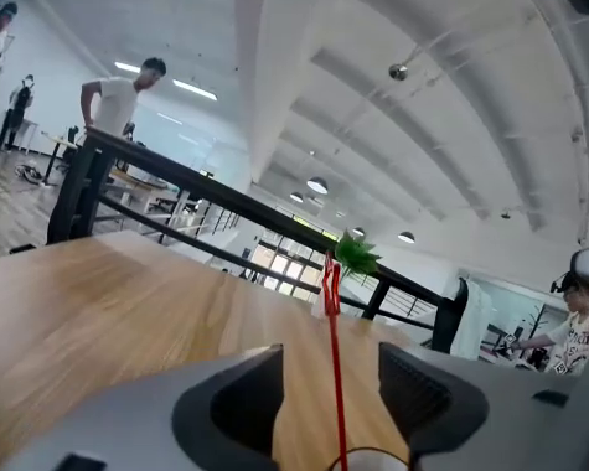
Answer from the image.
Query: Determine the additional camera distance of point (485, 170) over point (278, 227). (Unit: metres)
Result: About 1.7 m.
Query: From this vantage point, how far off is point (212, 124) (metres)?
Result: About 4.7 m.
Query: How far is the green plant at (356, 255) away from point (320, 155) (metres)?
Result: About 5.9 m.
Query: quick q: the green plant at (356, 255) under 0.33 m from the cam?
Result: No.
